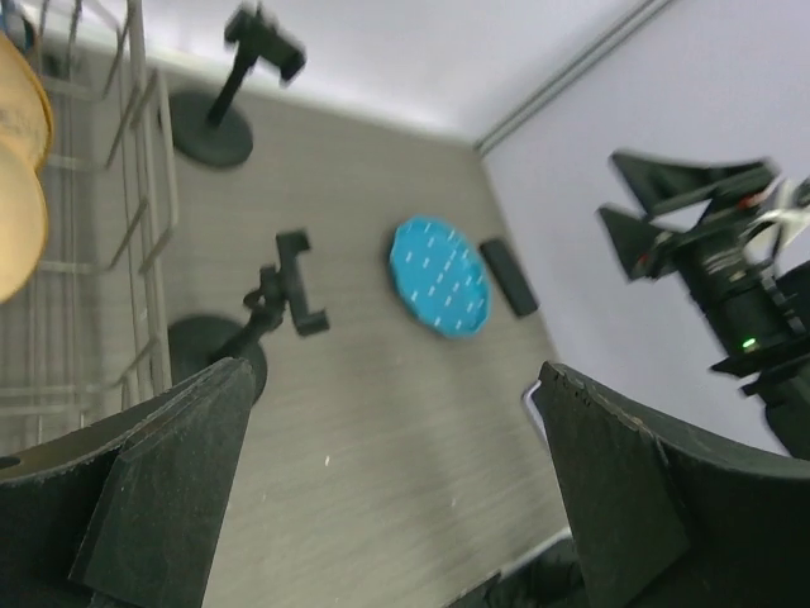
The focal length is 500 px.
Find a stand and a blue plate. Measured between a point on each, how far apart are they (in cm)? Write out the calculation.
Stand: at (211, 132), depth ≈ 59.1 cm
Blue plate: at (439, 275), depth ≈ 76.6 cm
Offset in the image plane ≈ 32.6 cm
Depth offset = 76.6 − 59.1 = 17.5 cm
Total distance = √(offset in the image plane² + depth offset²) = √(32.6² + 17.5²) = 37.0 cm
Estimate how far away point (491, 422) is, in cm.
72.4
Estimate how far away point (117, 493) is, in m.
0.077
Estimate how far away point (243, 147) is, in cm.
61.6
